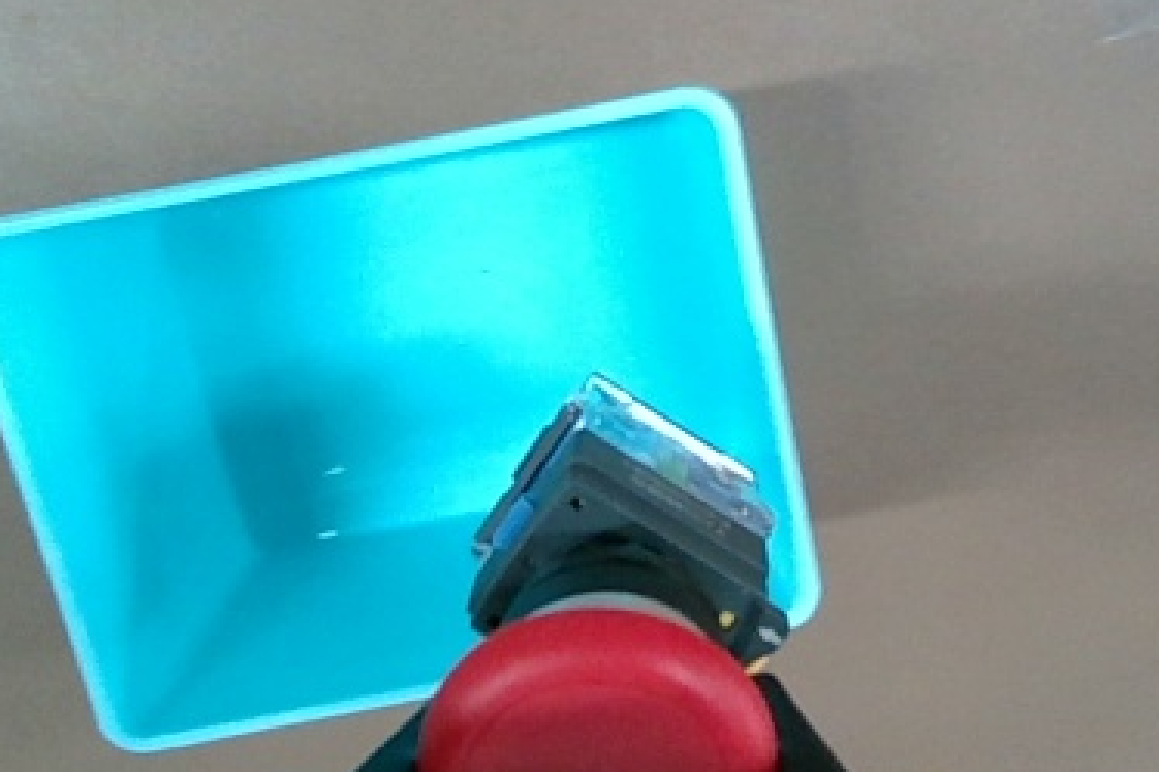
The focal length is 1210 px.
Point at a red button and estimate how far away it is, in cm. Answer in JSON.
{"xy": [596, 745], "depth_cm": 12.0}
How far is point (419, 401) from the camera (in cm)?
29.1
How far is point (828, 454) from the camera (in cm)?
30.1
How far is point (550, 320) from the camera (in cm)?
28.9
